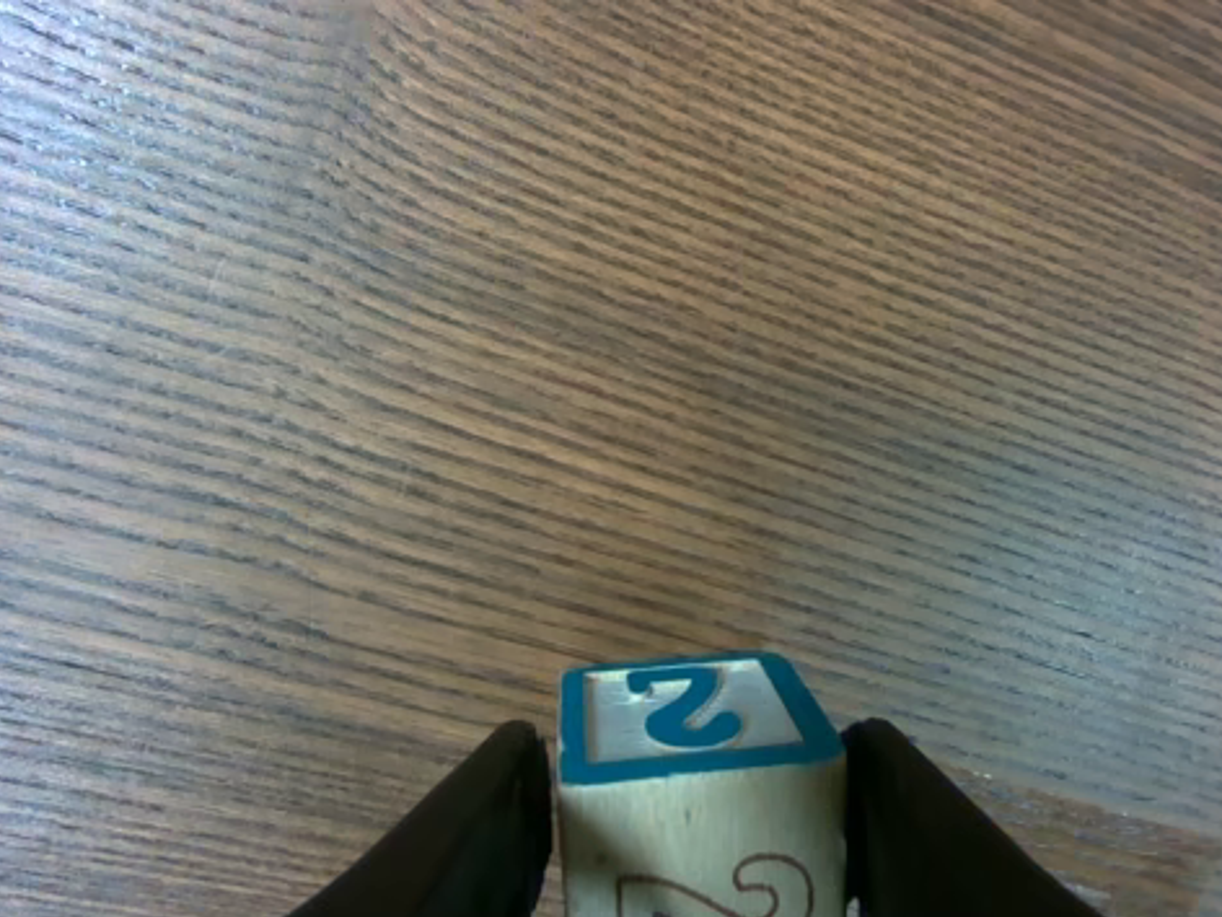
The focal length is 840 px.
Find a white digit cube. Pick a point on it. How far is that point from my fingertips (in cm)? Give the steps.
Where the fingertips would meet: at (697, 766), depth ≈ 9.5 cm
White digit cube: at (697, 742), depth ≈ 8.4 cm
Forward = object depth − fingertip depth = 8.4 − 9.5 = -1.1 cm
Right of the fingertips ≈ 0.0 cm
Down from the fingertips ≈ -0.6 cm
Distance = √(forward² + right² + down²) = √((-1.1)² + 0.0² + (-0.6)²) = 1.3 cm
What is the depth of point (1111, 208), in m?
0.11
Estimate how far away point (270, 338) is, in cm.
9.8
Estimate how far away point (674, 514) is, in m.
0.11
